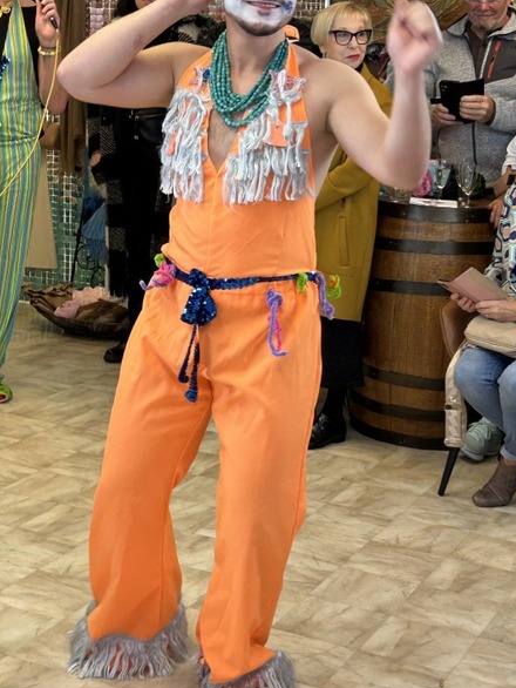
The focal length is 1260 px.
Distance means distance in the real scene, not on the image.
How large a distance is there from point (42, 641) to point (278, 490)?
2.51ft

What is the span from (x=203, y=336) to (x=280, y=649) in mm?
775

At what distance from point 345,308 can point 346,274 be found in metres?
0.12

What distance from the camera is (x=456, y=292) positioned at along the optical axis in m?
3.85

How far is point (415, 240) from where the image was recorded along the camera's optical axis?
166 inches

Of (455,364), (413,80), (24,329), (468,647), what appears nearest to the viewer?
(413,80)

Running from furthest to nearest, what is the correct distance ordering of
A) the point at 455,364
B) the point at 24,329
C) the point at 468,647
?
the point at 24,329
the point at 455,364
the point at 468,647

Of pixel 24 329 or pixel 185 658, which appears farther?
pixel 24 329

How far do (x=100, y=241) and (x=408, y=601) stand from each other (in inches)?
126

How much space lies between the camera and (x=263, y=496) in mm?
2407

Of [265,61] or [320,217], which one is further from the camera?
[320,217]

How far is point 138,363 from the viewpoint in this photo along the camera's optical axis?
2.49 metres

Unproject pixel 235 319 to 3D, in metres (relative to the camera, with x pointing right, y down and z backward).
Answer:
(-0.04, -0.05, -2.43)

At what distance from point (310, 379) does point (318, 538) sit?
1.16 meters

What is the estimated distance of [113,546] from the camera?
2539 mm

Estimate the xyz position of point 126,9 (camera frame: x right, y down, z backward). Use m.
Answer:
(-0.50, -1.28, -4.77)

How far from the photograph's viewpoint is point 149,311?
2.53 m

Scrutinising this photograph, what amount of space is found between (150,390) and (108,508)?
10.1 inches

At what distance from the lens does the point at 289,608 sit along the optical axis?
10.1 feet

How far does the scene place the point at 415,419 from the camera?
4.37m

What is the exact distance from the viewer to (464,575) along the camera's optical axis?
334 centimetres

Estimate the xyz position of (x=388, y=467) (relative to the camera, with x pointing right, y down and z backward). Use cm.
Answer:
(43, 41, -418)

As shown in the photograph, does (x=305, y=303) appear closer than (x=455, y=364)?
Yes
